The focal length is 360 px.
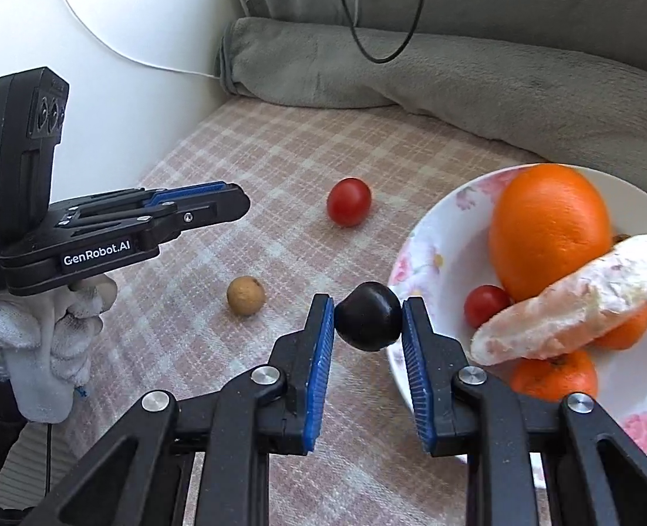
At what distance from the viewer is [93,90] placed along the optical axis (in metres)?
0.336

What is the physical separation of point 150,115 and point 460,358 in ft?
1.531

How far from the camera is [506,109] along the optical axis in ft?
0.713

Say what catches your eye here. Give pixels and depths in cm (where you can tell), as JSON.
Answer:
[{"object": "white wall", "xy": [68, 21]}, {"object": "cherry tomato", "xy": [486, 304], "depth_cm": 16.3}]

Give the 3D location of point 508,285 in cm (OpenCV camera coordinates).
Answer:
(8.6, 1.2, 15.3)

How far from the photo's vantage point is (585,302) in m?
0.108

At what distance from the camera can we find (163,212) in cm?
17.3

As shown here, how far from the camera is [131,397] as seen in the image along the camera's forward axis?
0.227m

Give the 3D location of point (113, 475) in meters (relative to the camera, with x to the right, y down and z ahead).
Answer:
(-0.042, 0.043, 0.053)

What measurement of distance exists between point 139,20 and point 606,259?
1.648ft

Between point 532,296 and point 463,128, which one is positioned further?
point 463,128

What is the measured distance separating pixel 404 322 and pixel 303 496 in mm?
122

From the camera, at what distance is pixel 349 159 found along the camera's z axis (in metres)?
0.296

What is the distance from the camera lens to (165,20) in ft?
1.152

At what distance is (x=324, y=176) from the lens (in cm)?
29.5

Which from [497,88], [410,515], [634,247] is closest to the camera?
[634,247]

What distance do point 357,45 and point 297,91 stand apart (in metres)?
0.093

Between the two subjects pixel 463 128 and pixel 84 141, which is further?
pixel 84 141
